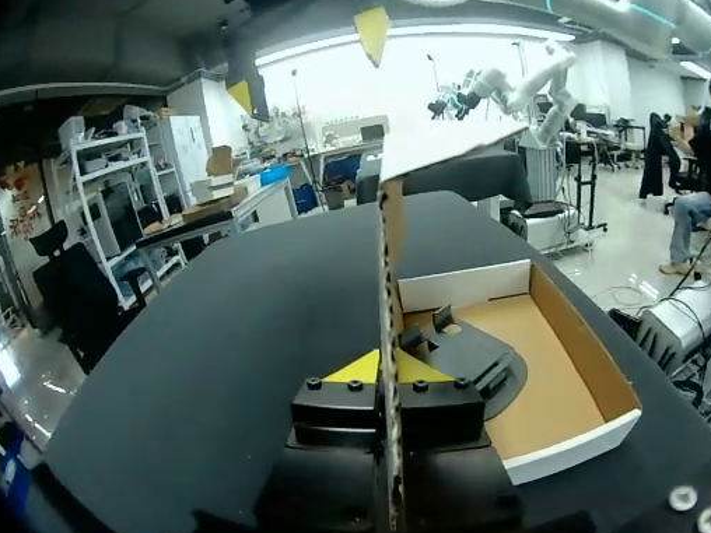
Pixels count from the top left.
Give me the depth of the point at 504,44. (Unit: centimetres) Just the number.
341.7

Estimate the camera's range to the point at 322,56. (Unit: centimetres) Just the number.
373.6

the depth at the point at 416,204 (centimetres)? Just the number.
66.6

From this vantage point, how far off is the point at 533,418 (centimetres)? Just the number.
15.8

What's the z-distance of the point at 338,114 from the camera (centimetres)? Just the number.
415.4

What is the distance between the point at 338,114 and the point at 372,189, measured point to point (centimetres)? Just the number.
364.8

